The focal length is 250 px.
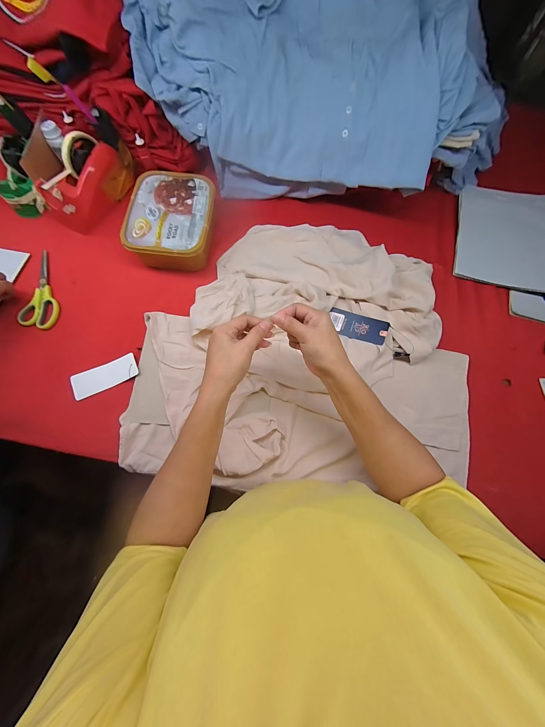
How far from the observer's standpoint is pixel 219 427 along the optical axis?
1.080 ft

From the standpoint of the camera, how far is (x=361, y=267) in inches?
20.27

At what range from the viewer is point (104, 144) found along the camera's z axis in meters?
0.550

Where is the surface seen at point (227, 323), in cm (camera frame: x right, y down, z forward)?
(-5.8, -5.2, 32.8)

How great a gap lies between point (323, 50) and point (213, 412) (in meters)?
0.676

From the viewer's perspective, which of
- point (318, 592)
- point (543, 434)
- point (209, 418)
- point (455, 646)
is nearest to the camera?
point (455, 646)

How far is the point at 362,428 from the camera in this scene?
0.341 m

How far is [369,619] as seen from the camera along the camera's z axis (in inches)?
6.69

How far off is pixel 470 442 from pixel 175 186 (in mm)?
765

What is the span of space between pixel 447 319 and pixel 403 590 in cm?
52.7

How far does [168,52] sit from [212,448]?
697mm

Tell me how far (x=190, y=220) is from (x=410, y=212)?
0.515 metres

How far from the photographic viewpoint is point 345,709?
13.2cm

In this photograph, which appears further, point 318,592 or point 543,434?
point 543,434

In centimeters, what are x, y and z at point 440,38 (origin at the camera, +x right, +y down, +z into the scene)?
(27.5, -53.2, 41.6)

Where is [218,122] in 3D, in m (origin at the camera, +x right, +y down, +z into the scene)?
(-0.105, -0.466, 0.492)

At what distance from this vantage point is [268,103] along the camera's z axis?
493 mm

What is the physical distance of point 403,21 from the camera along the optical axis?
0.447 meters

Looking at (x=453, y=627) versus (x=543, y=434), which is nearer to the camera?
(x=453, y=627)

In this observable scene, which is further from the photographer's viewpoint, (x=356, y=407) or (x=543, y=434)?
(x=543, y=434)

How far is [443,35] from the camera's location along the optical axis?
41.4cm

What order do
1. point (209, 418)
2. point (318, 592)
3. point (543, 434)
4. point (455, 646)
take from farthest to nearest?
point (543, 434) > point (209, 418) > point (318, 592) > point (455, 646)

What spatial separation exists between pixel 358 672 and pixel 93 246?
75.8 cm
